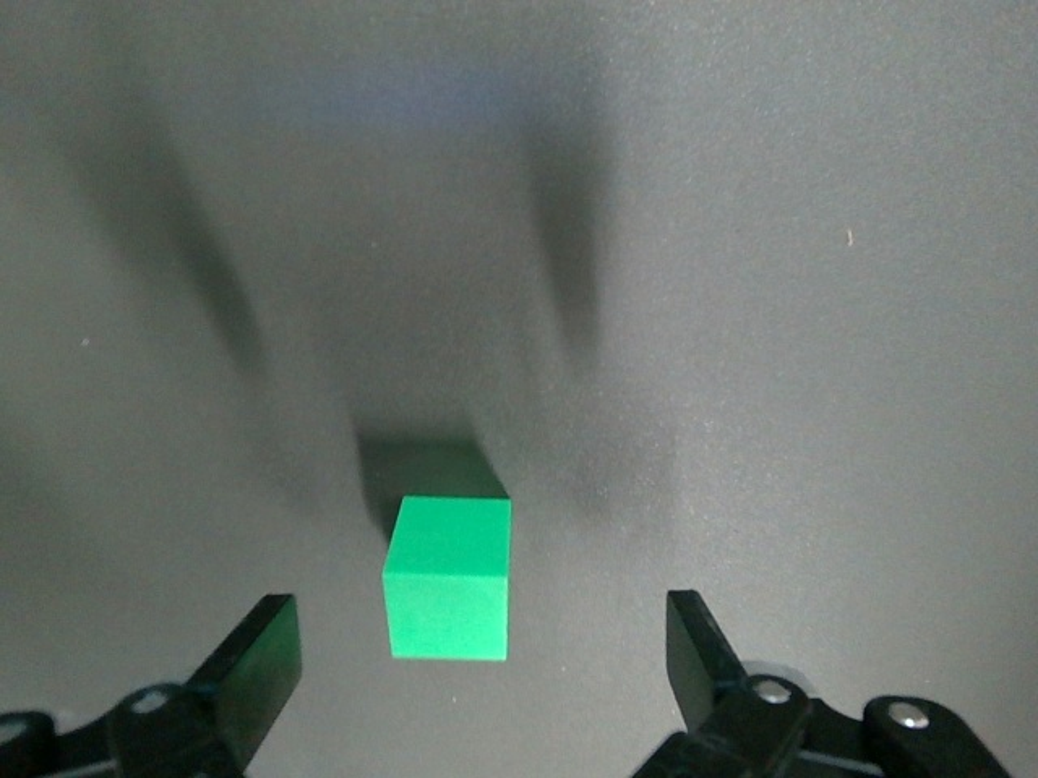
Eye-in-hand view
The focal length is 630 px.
the green cube at (450, 581) width, estimated ... 3.5 cm
camera-to-green cube at (450, 581) distance ... 17.2 cm
